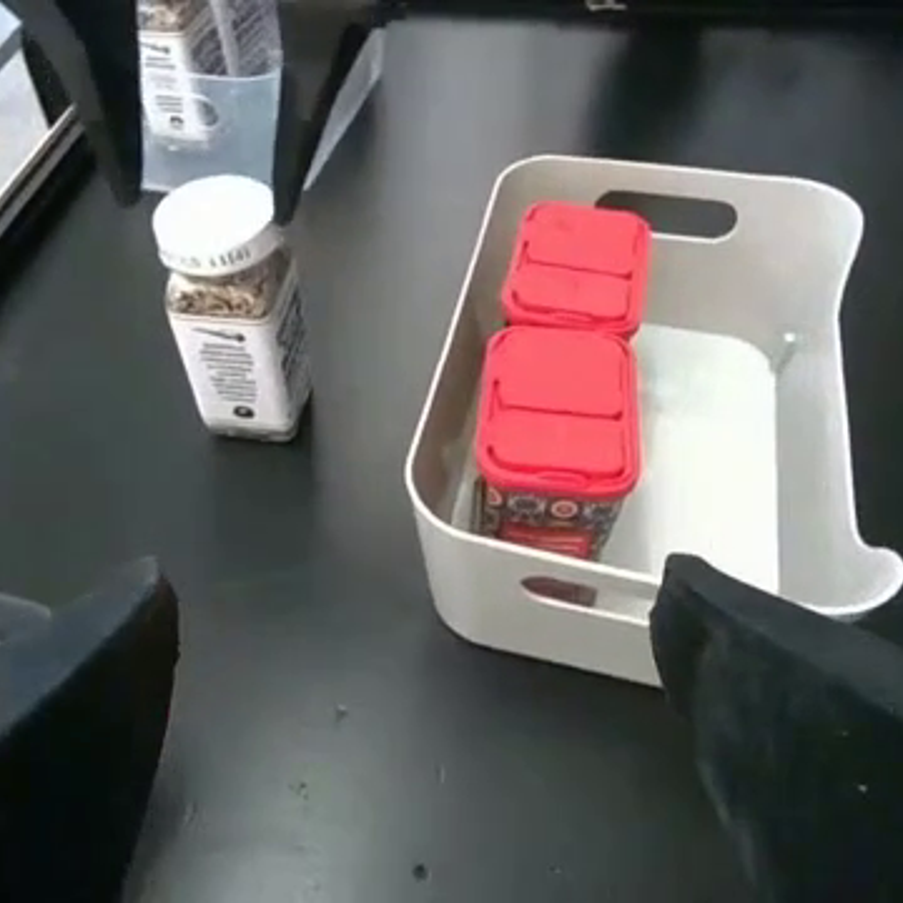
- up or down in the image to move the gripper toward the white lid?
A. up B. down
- A
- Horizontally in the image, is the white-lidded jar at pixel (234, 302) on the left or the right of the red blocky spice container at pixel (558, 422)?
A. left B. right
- A
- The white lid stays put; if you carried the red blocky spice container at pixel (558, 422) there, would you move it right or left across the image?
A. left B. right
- A
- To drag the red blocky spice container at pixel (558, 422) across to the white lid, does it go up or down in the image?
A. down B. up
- B
